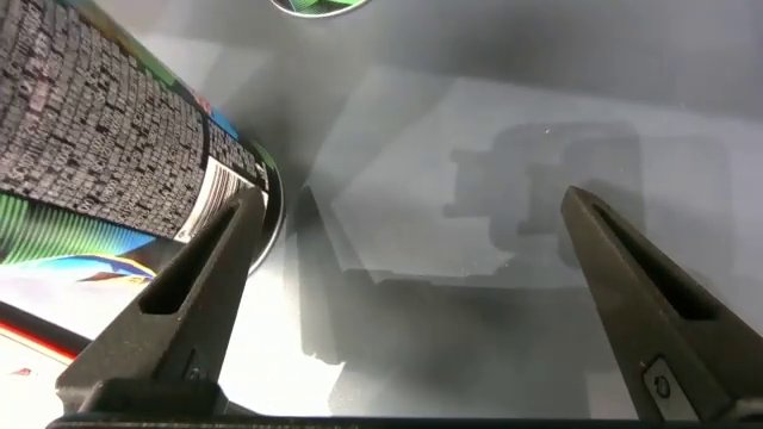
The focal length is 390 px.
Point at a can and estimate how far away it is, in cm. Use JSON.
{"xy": [128, 160], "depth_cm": 8.7}
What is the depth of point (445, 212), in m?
0.136
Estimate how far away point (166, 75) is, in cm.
10.5
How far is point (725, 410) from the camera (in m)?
0.061
